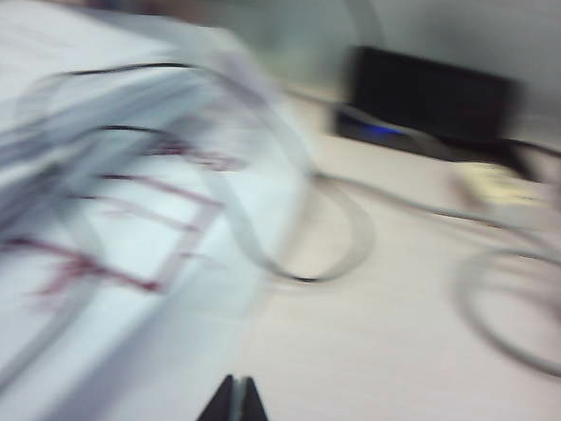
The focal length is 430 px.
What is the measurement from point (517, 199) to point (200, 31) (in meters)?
0.361

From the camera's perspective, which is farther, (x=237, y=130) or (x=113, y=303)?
(x=237, y=130)

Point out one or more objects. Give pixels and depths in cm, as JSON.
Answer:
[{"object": "bagged papers", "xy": [93, 171], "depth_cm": 30.4}]

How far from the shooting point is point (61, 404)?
199 mm

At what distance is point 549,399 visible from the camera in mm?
263

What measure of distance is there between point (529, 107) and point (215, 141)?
47.9 cm

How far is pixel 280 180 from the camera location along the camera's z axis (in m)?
0.364

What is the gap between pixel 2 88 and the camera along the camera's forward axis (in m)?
0.296

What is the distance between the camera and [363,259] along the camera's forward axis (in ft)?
1.128

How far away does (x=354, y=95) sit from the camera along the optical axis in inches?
23.63

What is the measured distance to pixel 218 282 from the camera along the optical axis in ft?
0.906

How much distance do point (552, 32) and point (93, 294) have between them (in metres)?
0.624

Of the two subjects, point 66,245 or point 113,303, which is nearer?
point 113,303

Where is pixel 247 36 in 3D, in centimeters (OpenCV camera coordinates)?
(-4.7, -25.1, 62.6)

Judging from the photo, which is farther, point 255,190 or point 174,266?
point 255,190

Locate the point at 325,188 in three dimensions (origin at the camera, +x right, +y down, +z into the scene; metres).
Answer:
(0.044, -0.022, 0.424)

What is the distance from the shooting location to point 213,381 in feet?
0.773

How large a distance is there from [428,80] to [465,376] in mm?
433
